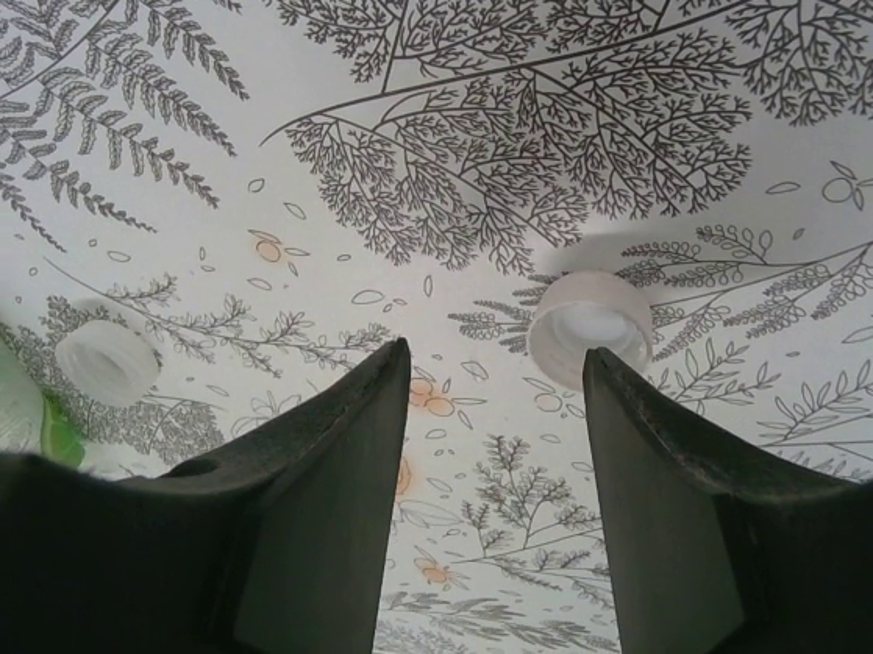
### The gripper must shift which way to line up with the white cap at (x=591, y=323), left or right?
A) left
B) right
B) right

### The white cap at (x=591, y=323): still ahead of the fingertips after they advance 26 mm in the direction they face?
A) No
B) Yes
A) No

